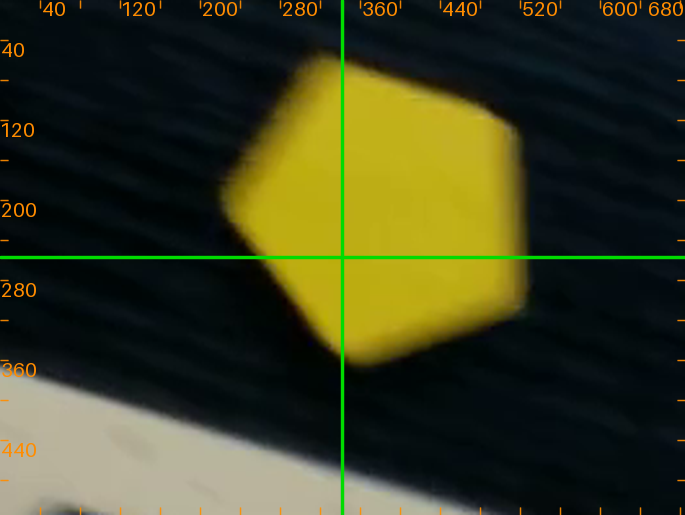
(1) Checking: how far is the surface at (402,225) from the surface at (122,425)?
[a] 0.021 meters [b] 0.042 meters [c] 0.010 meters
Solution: b
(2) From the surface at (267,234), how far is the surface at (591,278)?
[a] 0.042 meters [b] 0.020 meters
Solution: a
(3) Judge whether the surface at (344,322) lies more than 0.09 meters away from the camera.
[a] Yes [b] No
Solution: a
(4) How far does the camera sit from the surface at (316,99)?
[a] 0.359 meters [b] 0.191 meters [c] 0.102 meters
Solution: b
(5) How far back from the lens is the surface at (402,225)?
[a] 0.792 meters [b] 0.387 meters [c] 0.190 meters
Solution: c
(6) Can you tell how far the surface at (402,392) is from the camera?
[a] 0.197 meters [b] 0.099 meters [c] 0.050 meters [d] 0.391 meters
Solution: a
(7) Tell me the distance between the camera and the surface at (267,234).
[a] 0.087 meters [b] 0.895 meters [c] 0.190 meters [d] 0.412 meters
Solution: c
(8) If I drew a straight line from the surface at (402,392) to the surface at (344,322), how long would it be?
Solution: 0.015 meters
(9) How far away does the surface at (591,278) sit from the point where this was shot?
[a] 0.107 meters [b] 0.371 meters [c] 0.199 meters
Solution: c
